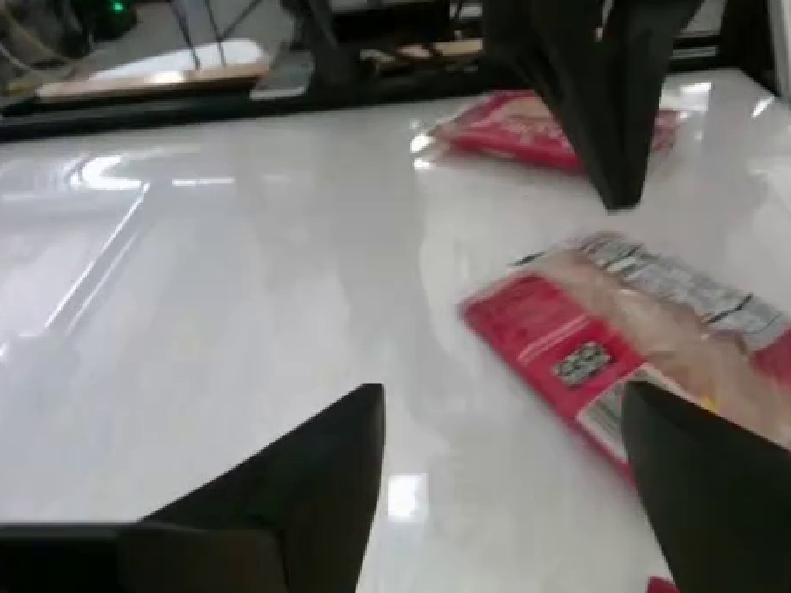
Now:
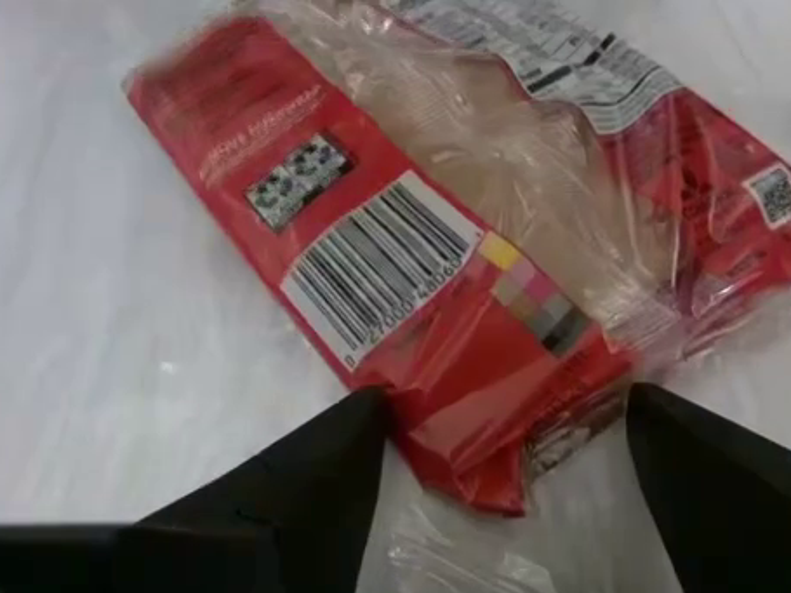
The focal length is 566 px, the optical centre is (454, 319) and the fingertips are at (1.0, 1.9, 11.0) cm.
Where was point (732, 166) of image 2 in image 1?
out of view
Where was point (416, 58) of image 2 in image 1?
[638, 303]
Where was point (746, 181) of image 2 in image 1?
out of view
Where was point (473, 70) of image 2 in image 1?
[673, 311]
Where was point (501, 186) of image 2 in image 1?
[700, 374]
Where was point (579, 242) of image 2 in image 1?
[751, 404]
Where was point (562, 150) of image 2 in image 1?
[731, 356]
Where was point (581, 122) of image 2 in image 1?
[740, 342]
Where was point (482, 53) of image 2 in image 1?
[676, 302]
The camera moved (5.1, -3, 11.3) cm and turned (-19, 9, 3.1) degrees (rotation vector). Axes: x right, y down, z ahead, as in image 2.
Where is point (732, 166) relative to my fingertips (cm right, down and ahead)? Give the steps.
Match in image 1: out of view, so can't triangulate
Depth by eye ≈ 11.9 cm
Right of the camera = (x − centre x) × depth ÷ focal length = (732 − 454) × 11.9 ÷ 566 = 5.8 cm
Down from the camera = (y − centre y) × depth ÷ focal length = (166 − 319) × 11.9 ÷ 566 = -3.2 cm
Offset = (right, down, depth) − fingertips = (5.8, -3.2, 11.9) − (1.0, 1.9, 11.0) = (4.8, -5.1, 0.9) cm
If I closed now, would that point be between the fingertips? no
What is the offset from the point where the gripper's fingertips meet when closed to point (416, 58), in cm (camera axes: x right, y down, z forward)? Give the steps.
Match in image 1: (638, 303)
Lens distortion: small
With the camera's turn undone = (638, 303) rotated by (19, -9, -3.1) degrees = (546, 102)
Parallax in x = 546 − 416 = 130 px
Pixels from centre = 546 − 454 = 92 px
Depth = (focal length × move right − pixels from centre × move ahead) ÷ parallax = (566 × 5.1 − 92 × 11.3) ÷ 130 = (2886.6 − 1039.6) ÷ 130 = 1847 ÷ 130 = 14.2 cm
Right of the camera = (x − centre x) × depth ÷ focal length = (416 − 454) × 14.2 ÷ 566 = -1.0 cm
Down from the camera = (y − centre y) × depth ÷ focal length = (58 − 319) × 14.2 ÷ 566 = -6.5 cm
Offset = (right, down, depth) − fingertips = (-1.0, -6.5, 14.2) − (1.0, 1.9, 11.0) = (-2.0, -8.4, 3.2) cm
If I closed now, would that point be between the fingertips? no
